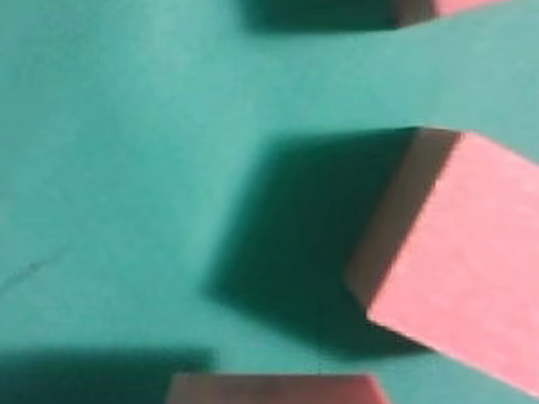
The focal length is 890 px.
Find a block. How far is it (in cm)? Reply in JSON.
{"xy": [490, 259], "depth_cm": 12.9}
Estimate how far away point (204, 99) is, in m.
0.150
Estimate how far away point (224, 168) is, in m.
0.153
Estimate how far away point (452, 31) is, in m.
0.151
